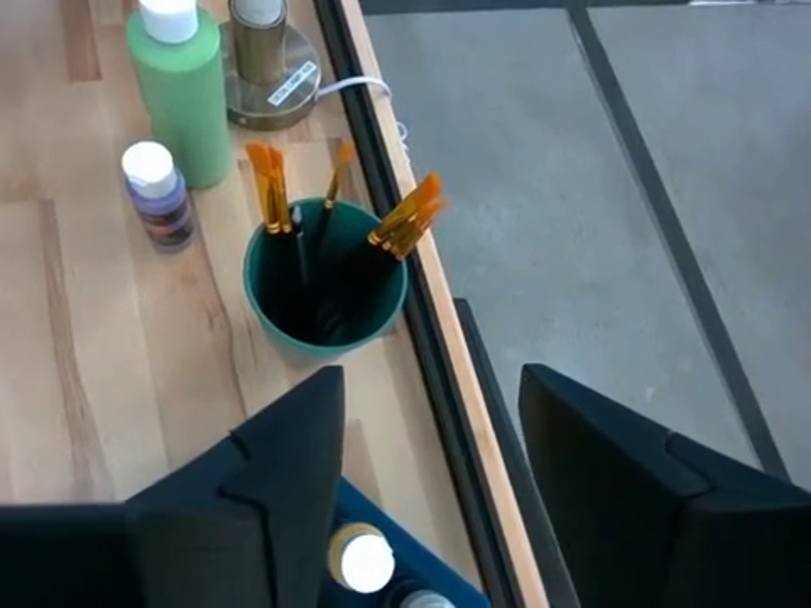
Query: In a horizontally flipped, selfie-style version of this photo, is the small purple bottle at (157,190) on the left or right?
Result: right
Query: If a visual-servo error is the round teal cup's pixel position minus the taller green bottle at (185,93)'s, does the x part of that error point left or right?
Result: right
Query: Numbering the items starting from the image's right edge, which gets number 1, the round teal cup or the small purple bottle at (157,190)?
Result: the round teal cup
